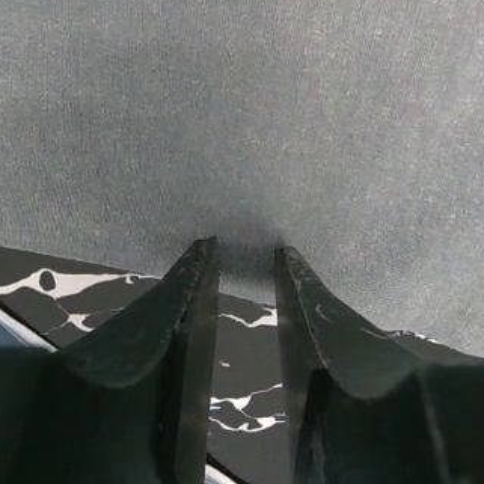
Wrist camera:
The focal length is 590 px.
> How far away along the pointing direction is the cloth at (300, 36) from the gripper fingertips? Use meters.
0.02 meters
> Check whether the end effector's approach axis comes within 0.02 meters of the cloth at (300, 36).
no
